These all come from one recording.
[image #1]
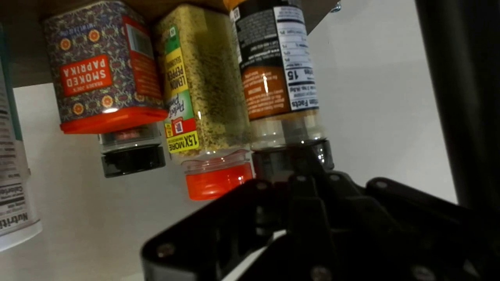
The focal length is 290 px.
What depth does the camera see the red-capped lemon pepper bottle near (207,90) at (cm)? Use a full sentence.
The red-capped lemon pepper bottle near (207,90) appears at a camera distance of 21.1 centimeters.
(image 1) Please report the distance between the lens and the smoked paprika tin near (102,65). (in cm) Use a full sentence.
Seen from the camera, the smoked paprika tin near (102,65) lies at a depth of 18.8 centimeters.
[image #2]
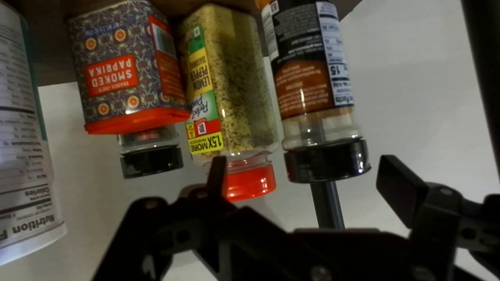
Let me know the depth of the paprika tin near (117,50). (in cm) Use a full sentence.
The paprika tin near (117,50) has a depth from the camera of 18.7 centimeters.
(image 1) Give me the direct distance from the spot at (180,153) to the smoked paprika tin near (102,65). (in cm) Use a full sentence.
A string stretched from the spot at (180,153) to the smoked paprika tin near (102,65) would measure 8.1 centimeters.
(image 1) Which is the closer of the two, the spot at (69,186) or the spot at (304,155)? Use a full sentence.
Of the two, the spot at (69,186) and the spot at (304,155), the one nearest the camera is the spot at (304,155).
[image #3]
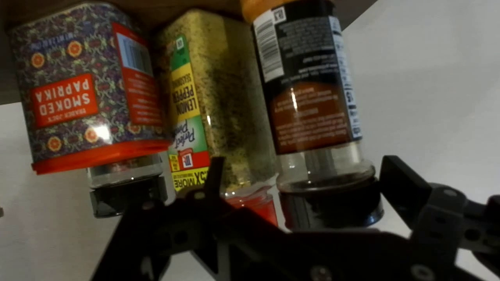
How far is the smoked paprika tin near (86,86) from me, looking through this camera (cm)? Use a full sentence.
The camera depth at the smoked paprika tin near (86,86) is 14.5 centimeters.
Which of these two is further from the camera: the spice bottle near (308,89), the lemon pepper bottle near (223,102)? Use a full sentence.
In this photo, of the spice bottle near (308,89) and the lemon pepper bottle near (223,102), the more distant one is the lemon pepper bottle.
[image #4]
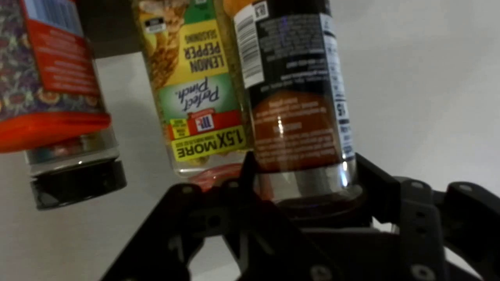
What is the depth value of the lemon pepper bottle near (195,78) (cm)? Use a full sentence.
From the viewpoint of this photo, the lemon pepper bottle near (195,78) is 16.8 centimeters away.
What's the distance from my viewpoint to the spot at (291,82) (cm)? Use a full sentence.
The spot at (291,82) lies at roughly 11.9 centimeters from the camera.
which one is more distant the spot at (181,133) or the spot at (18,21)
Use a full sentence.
Given the spot at (181,133) and the spot at (18,21), the farther one from the lens is the spot at (181,133).
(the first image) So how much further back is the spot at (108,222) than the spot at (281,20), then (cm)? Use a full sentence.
The spot at (108,222) sits deeper in the scene than the spot at (281,20), by 27.7 centimeters.
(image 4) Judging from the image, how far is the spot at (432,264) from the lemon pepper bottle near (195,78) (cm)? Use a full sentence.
As the crow flies, the spot at (432,264) to the lemon pepper bottle near (195,78) is 14.1 centimeters.
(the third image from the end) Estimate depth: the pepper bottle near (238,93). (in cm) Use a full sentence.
From where the picture was taken, the pepper bottle near (238,93) is about 21.3 centimeters away.
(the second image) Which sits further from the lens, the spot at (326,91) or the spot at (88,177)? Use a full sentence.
Of the pair the spot at (88,177) and the spot at (326,91), the one farther out is the spot at (88,177).
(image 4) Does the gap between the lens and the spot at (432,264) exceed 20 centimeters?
no
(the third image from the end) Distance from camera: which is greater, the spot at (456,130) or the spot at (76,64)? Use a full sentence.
Of the two, the spot at (456,130) and the spot at (76,64), the farther is the spot at (456,130).
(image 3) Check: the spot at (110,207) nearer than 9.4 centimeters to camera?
no
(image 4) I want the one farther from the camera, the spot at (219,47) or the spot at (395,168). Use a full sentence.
Between the spot at (219,47) and the spot at (395,168), the one lying at greater depth is the spot at (395,168).
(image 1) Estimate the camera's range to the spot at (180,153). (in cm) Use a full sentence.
The distance from the camera to the spot at (180,153) is 22.5 centimeters.
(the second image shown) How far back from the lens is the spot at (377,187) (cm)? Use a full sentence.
The camera depth at the spot at (377,187) is 16.4 centimeters.
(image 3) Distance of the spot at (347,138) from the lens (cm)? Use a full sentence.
Along the camera's viewing axis, the spot at (347,138) is 14.2 centimeters out.
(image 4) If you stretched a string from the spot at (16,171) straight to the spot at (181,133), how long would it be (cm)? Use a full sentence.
The direct distance between the spot at (16,171) and the spot at (181,133) works out to 29.7 centimeters.
